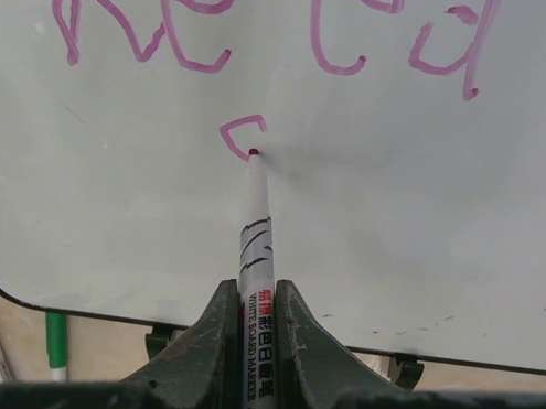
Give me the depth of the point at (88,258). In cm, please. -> 24.5
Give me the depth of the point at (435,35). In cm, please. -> 13.3
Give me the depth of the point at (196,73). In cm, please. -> 15.4
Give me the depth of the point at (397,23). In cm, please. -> 13.2
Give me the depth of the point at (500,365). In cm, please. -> 27.8
